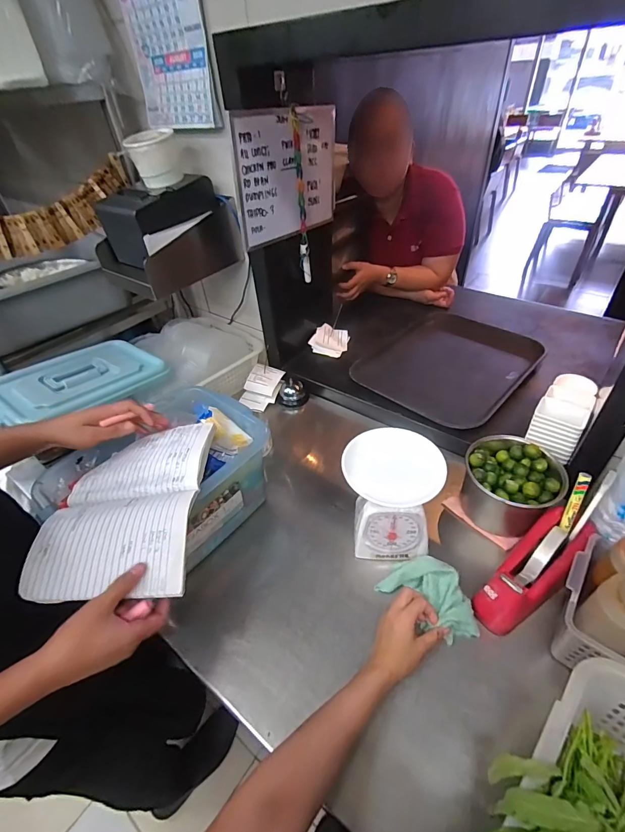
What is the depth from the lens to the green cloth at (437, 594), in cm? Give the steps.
Edges: (395, 566), (478, 637)
Physical span parallel to the image plane ≈ 16.9 cm
Span in the image = √((478 − 395)² + (637 − 566)²) = 109 px
Focal length ≈ 380 px
Depth = focal length × physical span ÷ span in the image = 380 × 16.9 ÷ 109 = 58.9 cm
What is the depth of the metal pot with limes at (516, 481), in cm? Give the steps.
Edges: (461, 487), (568, 487)
Physical span parallel to the image plane ≈ 19.0 cm
Span in the image = 568 − 461 = 107 px
Depth = focal length × physical span ÷ span in the image = 380 × 19.0 ÷ 107 = 67.5 cm
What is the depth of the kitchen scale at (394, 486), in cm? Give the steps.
Edges: (394, 428), (394, 561)
Physical span parallel to the image plane ≈ 22.8 cm
Span in the image = 561 − 428 = 133 px
Depth = focal length × physical span ÷ span in the image = 380 × 22.8 ÷ 133 = 65.1 cm
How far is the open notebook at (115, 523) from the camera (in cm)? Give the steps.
Edges: (20, 595), (212, 426)
Physical span parallel to the image plane ≈ 36.7 cm
Span in the image = √((212 − 20)² + (595 − 426)²) = 256 px
Depth = focal length × physical span ÷ span in the image = 380 × 36.7 ÷ 256 = 54.5 cm
